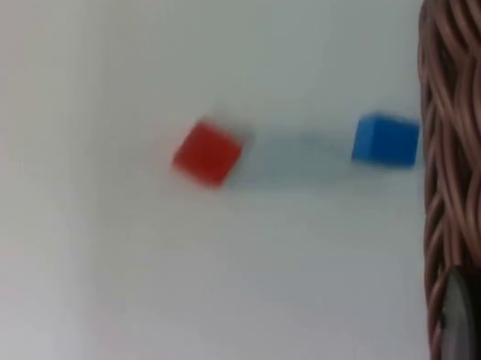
For the blue block at [385, 138], the width is 4 centimetres.
The width of the red block at [206, 152] is 3 centimetres.
From where the picture was taken, the blue block at [385, 138] is about 32 centimetres away.
